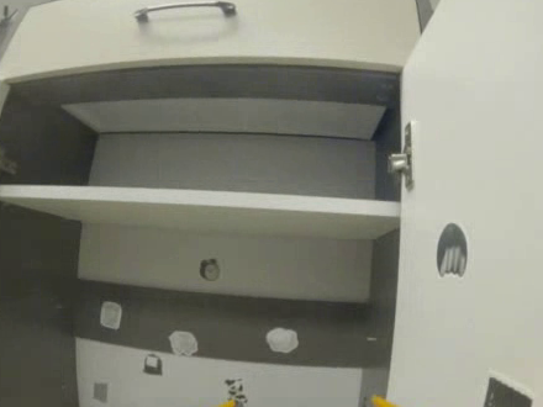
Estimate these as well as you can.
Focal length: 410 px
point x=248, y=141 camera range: 65.7 cm.
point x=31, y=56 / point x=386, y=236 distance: 52.5 cm.
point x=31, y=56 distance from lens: 39.8 cm.
